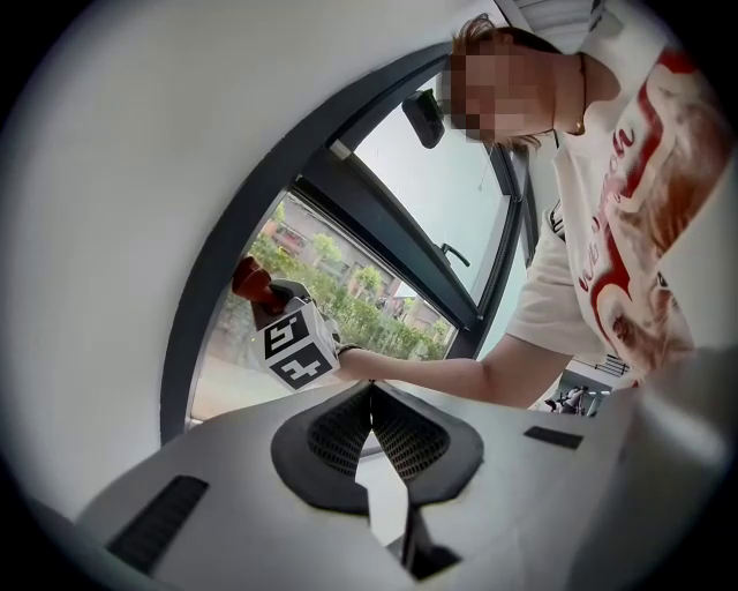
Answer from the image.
The point at column 466, row 158 is at a depth of twenty-three inches.
The point at column 290, row 321 is at a depth of eight inches.
The point at column 421, row 276 is at a depth of eighteen inches.
The point at column 215, row 291 is at a depth of seven inches.
The point at column 318, row 269 is at a depth of sixteen inches.
